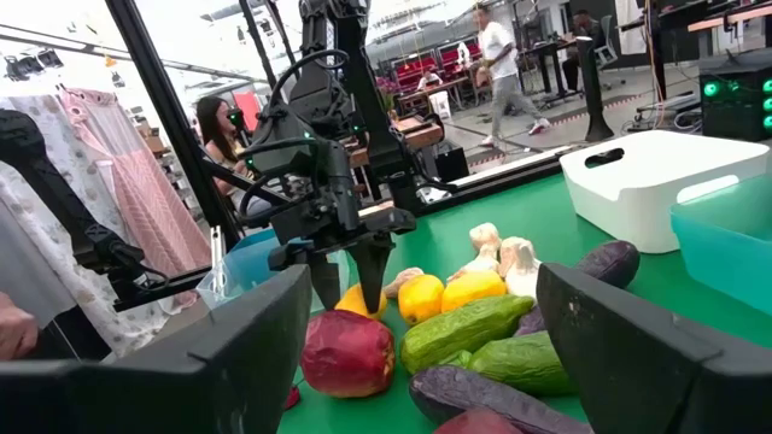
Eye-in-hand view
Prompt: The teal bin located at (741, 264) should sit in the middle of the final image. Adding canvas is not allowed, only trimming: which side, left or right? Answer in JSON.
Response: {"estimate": "left"}

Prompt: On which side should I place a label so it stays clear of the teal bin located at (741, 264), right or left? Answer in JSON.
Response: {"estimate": "left"}

